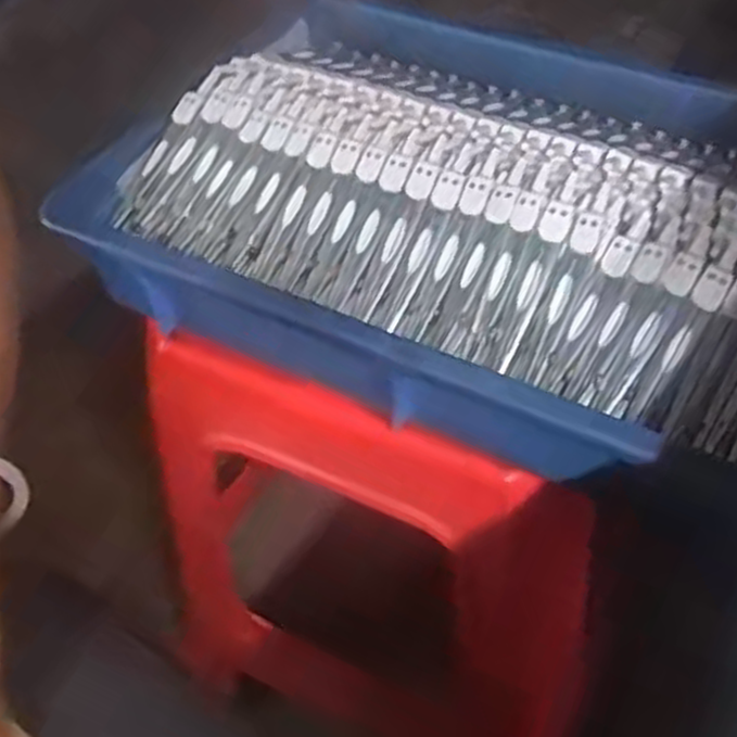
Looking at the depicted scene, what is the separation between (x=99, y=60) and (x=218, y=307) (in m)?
1.657

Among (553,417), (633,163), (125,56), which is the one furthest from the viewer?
(125,56)

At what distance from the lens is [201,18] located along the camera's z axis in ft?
5.937

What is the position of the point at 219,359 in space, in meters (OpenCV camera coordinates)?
(-0.083, -0.005, 0.489)

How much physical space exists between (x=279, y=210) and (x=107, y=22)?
1613mm

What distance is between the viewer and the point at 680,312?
16.14 inches

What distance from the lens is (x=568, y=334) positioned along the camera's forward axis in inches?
16.24

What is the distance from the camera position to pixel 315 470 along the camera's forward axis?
512 mm

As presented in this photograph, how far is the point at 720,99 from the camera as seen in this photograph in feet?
1.680

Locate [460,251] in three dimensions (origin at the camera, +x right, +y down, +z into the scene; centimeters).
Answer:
(4.8, -6.1, 43.8)

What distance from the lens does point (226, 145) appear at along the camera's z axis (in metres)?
0.491

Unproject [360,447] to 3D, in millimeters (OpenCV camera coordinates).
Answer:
(-4, 43, 477)

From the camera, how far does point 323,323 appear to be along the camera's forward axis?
403 millimetres

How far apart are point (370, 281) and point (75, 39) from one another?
170.1cm

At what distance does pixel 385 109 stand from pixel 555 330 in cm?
17.7

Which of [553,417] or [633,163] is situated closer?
[553,417]

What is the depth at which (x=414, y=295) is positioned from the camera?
0.439 metres

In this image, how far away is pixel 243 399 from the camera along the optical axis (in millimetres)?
500

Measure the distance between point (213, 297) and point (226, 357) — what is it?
6.4 cm

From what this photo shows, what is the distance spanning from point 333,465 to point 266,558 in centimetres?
44.9

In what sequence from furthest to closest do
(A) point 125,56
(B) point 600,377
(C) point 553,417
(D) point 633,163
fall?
(A) point 125,56
(D) point 633,163
(B) point 600,377
(C) point 553,417

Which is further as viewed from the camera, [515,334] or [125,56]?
[125,56]
